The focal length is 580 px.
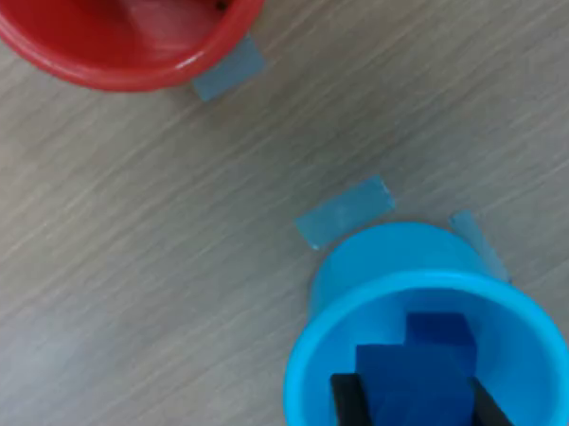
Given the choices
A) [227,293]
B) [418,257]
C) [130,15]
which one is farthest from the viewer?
[227,293]

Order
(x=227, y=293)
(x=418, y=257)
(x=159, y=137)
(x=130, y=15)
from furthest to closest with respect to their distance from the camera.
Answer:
1. (x=227, y=293)
2. (x=159, y=137)
3. (x=130, y=15)
4. (x=418, y=257)

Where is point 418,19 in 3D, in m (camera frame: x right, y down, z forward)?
(0.054, -0.078, 0.233)

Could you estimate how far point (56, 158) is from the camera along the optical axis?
260mm

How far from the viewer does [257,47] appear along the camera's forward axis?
0.787ft

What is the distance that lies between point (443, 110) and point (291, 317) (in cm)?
11.9

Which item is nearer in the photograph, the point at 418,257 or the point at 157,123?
the point at 418,257

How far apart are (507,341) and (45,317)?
0.214m

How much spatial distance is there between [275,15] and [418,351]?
148mm

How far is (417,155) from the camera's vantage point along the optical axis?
251 mm

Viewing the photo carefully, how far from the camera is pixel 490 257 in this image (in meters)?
0.264

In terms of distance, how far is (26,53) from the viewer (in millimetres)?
173

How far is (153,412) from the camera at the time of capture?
0.302 meters

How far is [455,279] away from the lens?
0.188 meters

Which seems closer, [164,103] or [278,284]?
[164,103]

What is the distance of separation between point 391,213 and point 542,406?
0.318 feet

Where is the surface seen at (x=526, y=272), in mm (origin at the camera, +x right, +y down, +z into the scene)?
(110, 27, 265)

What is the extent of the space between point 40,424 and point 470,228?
0.241m

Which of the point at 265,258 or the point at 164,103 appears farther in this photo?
the point at 265,258

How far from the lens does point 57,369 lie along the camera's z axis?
0.297 metres

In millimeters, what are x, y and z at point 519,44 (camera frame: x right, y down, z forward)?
(94, -68, 234)

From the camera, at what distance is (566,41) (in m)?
0.232

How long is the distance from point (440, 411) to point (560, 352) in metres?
0.084
